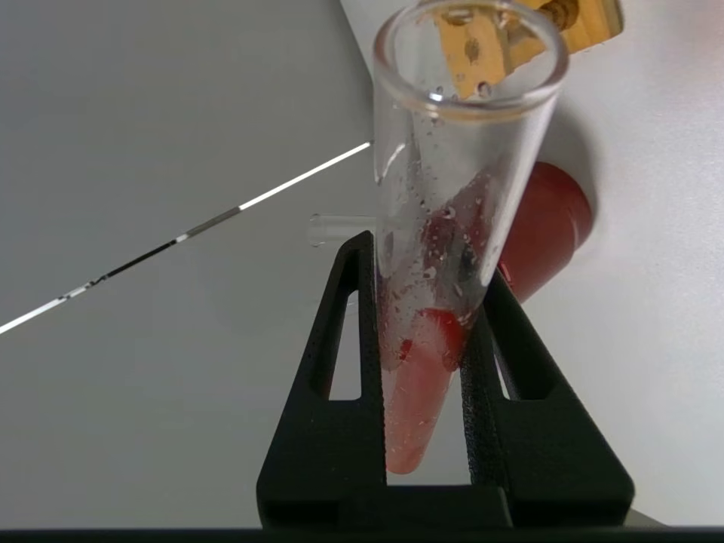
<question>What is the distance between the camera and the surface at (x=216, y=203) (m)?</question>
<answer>approx. 0.370 m</answer>
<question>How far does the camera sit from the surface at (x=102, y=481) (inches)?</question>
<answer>approx. 13.6 in</answer>
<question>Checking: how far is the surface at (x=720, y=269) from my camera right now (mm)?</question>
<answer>approx. 267 mm</answer>
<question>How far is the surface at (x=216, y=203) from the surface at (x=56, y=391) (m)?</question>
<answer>approx. 0.168 m</answer>
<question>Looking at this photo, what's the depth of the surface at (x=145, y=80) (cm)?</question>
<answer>approx. 33.9 cm</answer>
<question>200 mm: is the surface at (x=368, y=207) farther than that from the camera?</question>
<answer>yes</answer>
